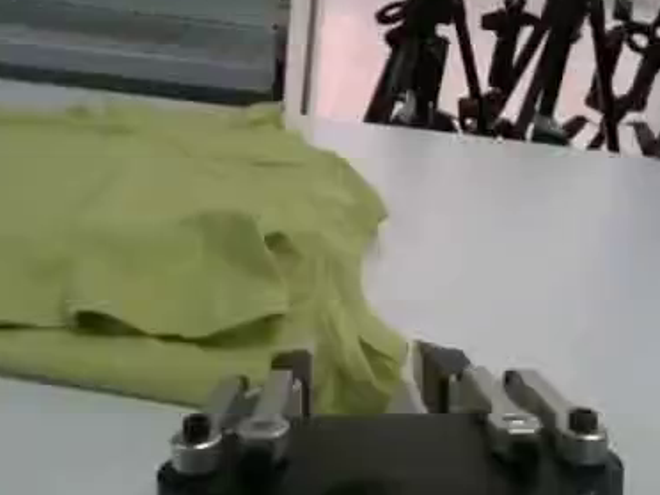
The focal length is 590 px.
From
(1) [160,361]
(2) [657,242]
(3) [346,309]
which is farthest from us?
(2) [657,242]

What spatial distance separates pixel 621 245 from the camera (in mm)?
368

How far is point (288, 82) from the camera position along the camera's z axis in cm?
86.9

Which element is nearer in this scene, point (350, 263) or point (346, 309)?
point (346, 309)

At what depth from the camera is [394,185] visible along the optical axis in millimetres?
418

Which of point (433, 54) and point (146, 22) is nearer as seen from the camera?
point (433, 54)

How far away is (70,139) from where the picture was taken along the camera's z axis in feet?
1.413

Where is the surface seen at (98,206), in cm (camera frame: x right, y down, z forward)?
(-13.2, -2.3, 34.2)

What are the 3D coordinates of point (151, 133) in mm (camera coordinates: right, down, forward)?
(-138, -88, 460)

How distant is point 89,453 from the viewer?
0.190 m

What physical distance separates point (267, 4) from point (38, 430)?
120.6 cm

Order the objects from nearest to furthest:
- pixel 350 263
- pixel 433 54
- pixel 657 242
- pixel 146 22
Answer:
pixel 350 263
pixel 657 242
pixel 433 54
pixel 146 22

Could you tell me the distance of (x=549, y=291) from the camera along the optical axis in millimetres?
308

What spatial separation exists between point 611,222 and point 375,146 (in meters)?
0.195

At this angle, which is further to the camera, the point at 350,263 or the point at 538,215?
the point at 538,215

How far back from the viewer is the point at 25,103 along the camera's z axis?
498 mm

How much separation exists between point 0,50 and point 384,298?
3.145 ft

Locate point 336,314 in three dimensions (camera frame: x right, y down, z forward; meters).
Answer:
(0.003, 0.029, 0.256)

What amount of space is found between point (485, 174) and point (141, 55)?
2.389ft

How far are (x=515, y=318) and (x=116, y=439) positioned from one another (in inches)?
7.24

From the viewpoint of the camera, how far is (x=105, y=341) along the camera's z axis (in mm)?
237

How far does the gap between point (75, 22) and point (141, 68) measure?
0.272 m

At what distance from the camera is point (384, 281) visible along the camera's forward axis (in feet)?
0.988
